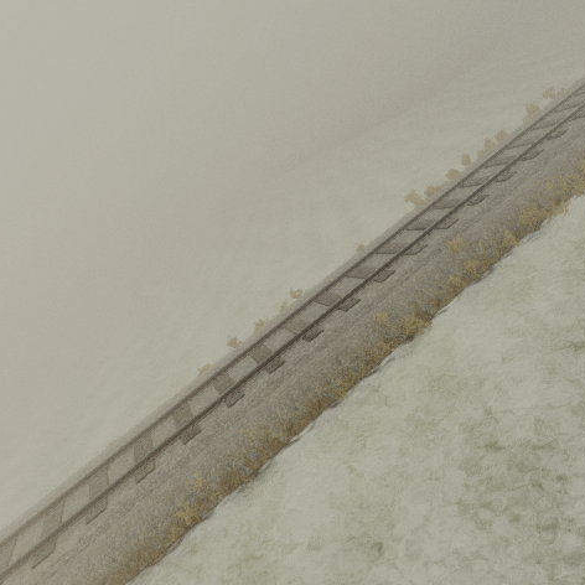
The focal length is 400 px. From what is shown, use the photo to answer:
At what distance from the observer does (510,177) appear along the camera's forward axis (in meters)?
13.2

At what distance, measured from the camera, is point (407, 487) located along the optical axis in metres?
6.98

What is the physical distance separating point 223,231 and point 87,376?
1202 inches

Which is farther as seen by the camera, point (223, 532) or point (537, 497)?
point (223, 532)

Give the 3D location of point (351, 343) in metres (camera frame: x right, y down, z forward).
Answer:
(1.53, 1.35, 10.07)

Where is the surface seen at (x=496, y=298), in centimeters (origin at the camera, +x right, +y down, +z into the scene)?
(530, 17, 1014)

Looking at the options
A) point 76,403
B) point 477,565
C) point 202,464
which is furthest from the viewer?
point 76,403

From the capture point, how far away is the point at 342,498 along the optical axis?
7.53 m

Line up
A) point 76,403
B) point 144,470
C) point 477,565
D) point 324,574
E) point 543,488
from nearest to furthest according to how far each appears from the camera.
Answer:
1. point 477,565
2. point 543,488
3. point 324,574
4. point 144,470
5. point 76,403

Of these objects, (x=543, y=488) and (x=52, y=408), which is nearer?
(x=543, y=488)

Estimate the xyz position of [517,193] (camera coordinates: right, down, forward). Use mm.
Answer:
(6917, -2980, 12265)

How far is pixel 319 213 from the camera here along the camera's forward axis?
29725 mm

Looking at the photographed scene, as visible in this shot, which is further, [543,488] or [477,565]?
[543,488]

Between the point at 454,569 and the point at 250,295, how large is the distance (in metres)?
18.0

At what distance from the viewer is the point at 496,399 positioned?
7.51 meters

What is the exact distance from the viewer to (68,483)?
12.0 metres

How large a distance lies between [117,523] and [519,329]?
10.3 m

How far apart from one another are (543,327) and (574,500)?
4032 mm
